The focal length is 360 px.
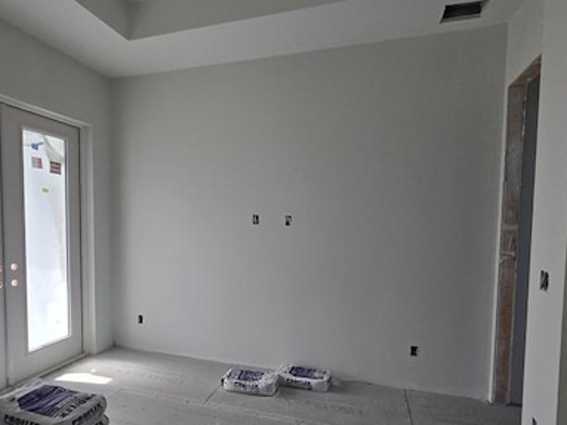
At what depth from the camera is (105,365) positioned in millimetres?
3303

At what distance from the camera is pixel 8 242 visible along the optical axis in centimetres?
269

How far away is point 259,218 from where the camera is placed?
3570mm

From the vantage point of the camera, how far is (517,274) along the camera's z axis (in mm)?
3119

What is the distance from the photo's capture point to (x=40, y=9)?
254cm

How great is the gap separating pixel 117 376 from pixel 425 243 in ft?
10.0

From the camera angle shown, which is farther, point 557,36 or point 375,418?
point 375,418

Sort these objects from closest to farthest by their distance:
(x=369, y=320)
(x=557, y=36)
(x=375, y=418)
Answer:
(x=557, y=36), (x=375, y=418), (x=369, y=320)

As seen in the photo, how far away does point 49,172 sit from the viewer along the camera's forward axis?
321 centimetres

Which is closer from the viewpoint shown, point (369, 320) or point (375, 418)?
point (375, 418)

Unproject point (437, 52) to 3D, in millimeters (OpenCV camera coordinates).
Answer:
(1218, -1295, 3338)

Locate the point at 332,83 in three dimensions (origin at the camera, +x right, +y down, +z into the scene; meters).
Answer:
(0.39, -1.14, 3.47)

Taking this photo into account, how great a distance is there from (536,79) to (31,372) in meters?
4.86

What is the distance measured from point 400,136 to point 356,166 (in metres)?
0.43

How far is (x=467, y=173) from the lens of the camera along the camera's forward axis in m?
3.27

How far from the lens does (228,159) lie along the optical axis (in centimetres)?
364

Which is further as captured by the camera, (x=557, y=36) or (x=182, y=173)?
(x=182, y=173)

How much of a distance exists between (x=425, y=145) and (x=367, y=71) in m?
0.82

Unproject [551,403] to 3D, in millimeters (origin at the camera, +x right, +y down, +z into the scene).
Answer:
(1282, 953, 1904)

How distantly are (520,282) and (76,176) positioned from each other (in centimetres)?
418

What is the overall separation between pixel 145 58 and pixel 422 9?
238cm

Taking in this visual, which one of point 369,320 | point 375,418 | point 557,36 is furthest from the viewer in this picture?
point 369,320

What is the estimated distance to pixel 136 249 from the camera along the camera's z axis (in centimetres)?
382
